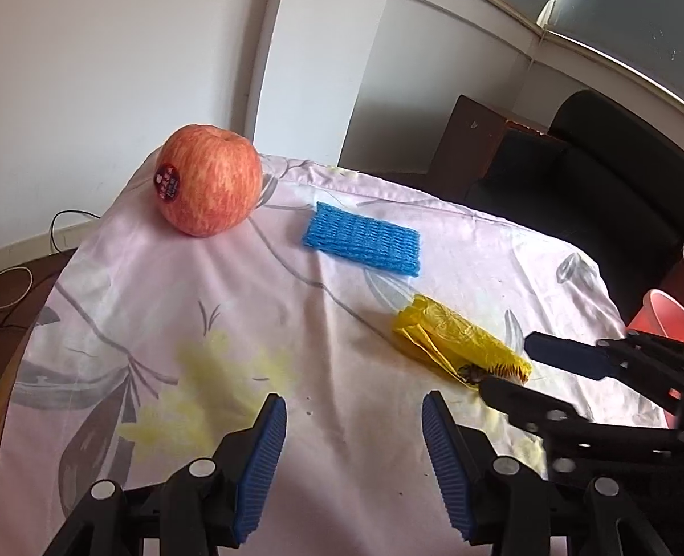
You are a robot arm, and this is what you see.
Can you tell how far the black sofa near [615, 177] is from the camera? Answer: 91.9cm
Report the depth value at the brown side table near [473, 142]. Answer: 87.6cm
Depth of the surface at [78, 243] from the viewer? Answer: 82.5cm
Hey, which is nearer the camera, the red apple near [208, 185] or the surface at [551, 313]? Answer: The red apple near [208, 185]
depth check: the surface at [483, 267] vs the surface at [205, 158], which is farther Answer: The surface at [483, 267]
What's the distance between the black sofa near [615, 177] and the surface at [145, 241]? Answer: 133.7cm
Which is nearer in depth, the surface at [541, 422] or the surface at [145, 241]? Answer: The surface at [541, 422]
